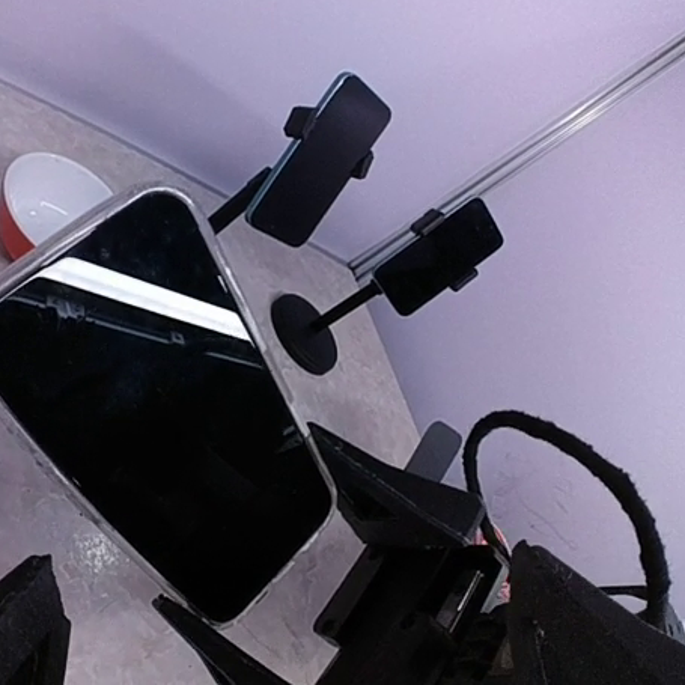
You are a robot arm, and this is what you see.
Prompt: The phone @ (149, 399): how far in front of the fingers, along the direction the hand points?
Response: 2.2 in

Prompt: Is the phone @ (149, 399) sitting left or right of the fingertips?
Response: Left

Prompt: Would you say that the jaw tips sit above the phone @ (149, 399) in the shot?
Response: No

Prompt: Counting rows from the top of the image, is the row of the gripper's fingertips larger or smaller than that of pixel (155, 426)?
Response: Larger

